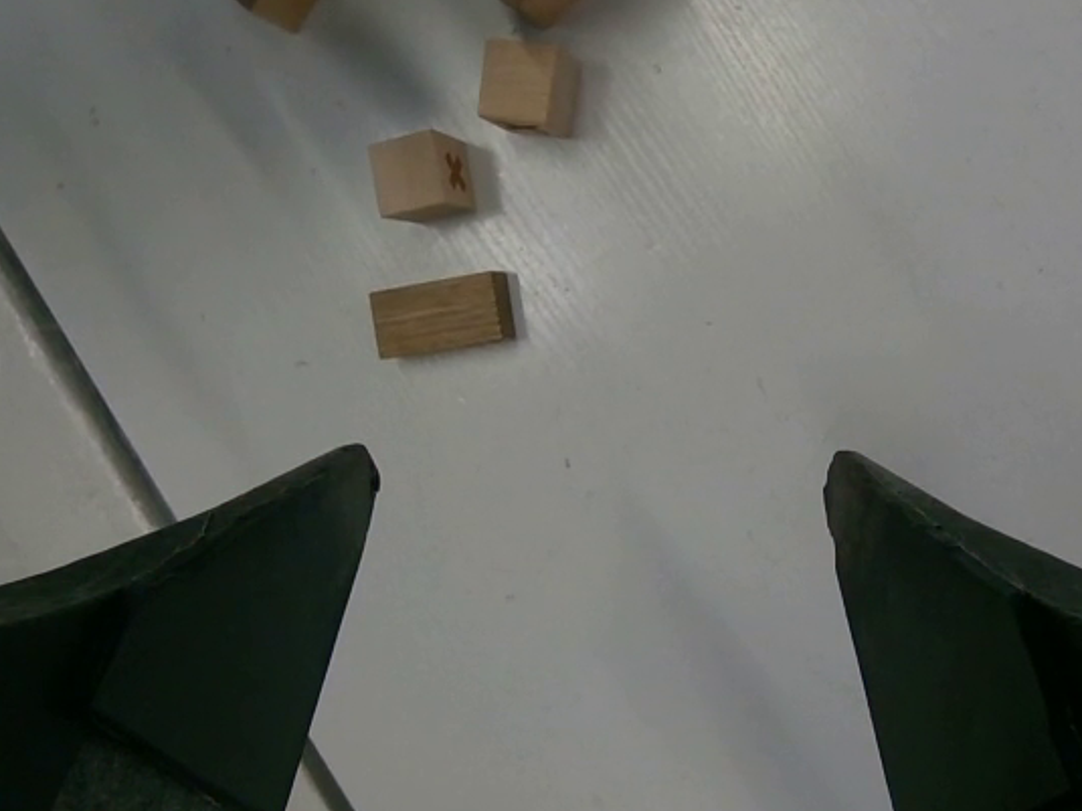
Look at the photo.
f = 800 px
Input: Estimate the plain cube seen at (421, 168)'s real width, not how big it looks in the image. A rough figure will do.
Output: From the image, the width of the plain cube seen at (421, 168) is estimated at 39 mm.
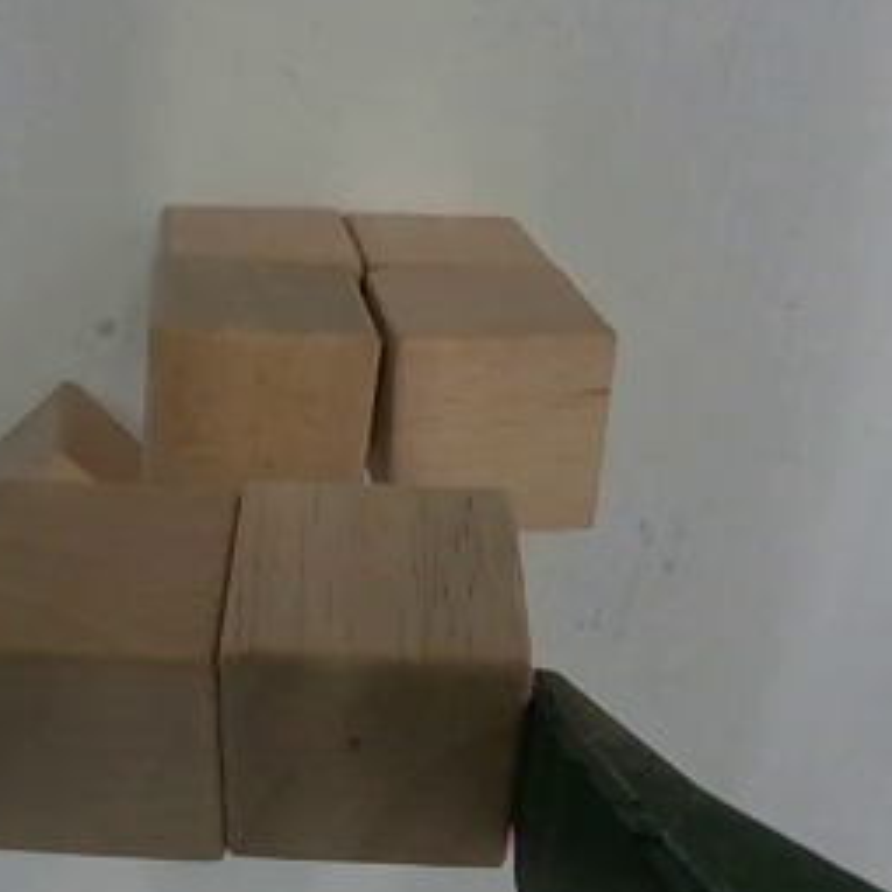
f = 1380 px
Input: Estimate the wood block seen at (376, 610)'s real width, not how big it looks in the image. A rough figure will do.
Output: From the image, the width of the wood block seen at (376, 610) is estimated at 29 mm.
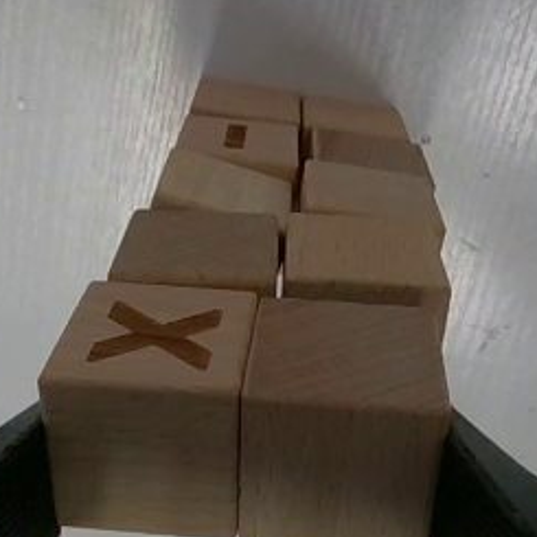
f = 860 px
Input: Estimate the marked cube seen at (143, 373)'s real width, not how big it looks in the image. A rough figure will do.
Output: From the image, the width of the marked cube seen at (143, 373) is estimated at 29 mm.
